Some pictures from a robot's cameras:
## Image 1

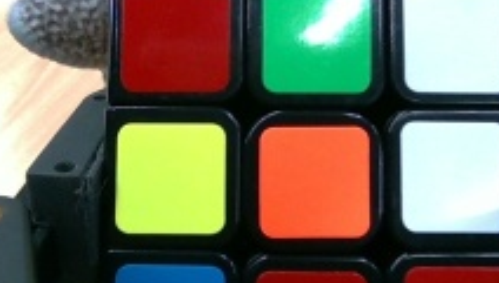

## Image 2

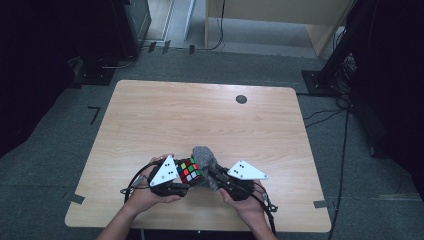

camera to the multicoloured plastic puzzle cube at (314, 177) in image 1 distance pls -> 7.9 centimeters
